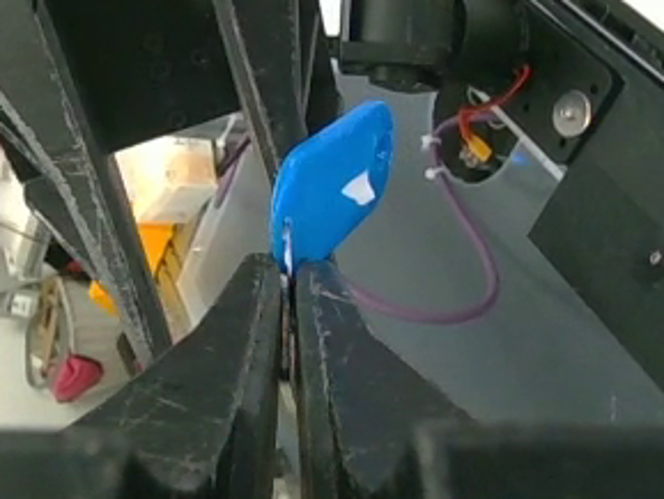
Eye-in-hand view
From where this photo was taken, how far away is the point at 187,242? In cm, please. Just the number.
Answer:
106.9
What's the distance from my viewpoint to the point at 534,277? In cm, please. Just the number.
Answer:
61.0
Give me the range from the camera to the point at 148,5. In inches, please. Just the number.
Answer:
7.3
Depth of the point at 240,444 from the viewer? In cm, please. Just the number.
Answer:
7.7
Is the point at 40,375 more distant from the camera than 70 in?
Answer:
Yes.
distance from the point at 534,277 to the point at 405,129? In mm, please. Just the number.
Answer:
180
